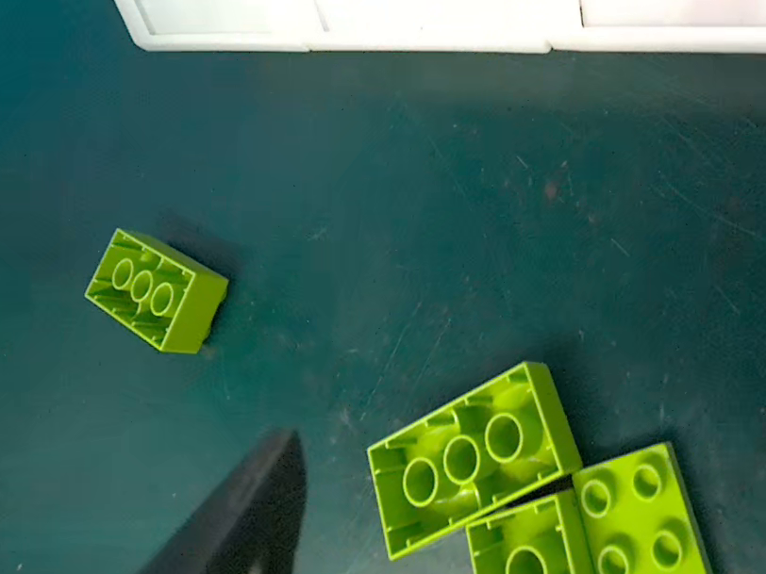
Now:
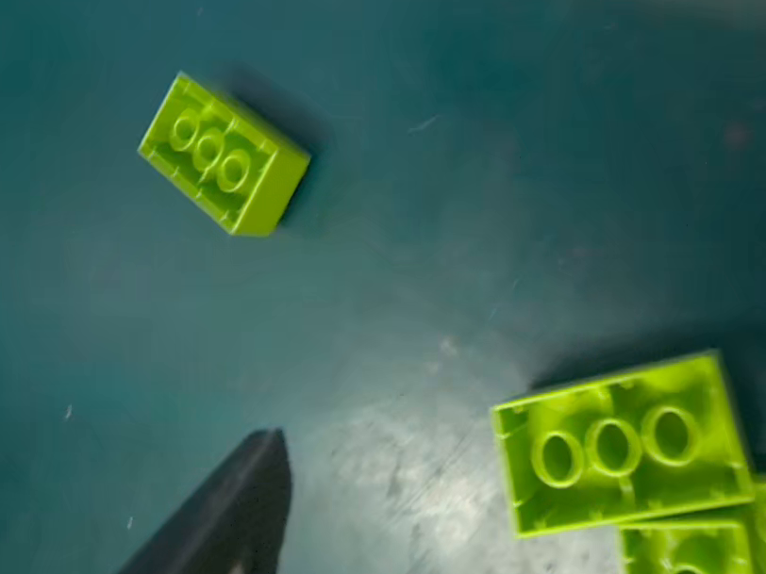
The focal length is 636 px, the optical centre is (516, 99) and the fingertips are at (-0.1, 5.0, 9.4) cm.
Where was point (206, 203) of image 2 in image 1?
[141, 329]
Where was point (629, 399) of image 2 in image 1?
[473, 415]
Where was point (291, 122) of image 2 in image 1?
[211, 253]
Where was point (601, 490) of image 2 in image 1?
[455, 500]
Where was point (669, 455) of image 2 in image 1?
[504, 455]
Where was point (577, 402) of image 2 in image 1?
[434, 428]
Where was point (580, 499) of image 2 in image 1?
[441, 513]
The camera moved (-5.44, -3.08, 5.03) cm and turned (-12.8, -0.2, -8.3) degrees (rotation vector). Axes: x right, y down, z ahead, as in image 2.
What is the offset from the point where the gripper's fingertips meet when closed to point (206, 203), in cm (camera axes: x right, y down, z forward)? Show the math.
Same point in image 1: (141, 329)
Lens distortion: small, but non-square pixels can throw off triangulation
Depth ~ 24.0 cm
Right of the camera ~ -11.7 cm
Down from the camera ~ 3.7 cm
From the fingertips = (right, down, depth) - fingertips = (-11.7, 3.7, 24.0) - (-0.1, 5.0, 9.4) = (-11.6, -1.3, 14.6) cm
Between the fingers? no
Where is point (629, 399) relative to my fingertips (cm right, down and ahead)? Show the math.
Same point in image 1: (473, 415)
Lens distortion: small
With the camera's turn undone = (473, 415) rotated by (12.8, 0.2, 8.3) degrees = (447, 245)
Shift in x = 447 - 629 = -182 px
Pixels from centre = 447 - 516 = -69 px
Depth = (focal length * move right - pixels from centre * move ahead) / shift = (636 * (-5.44) - (-69) * 5.03) / (-182) = (-3459.84 - (-347.07)) / (-182) = -3112.77 / (-182) = 17.1 cm
Right of the camera ~ 3.1 cm
Down from the camera ~ 7.6 cm
From the fingertips = (right, down, depth) - fingertips = (3.1, 7.6, 17.1) - (-0.1, 5.0, 9.4) = (3.2, 2.6, 7.7) cm
Between the fingers? no
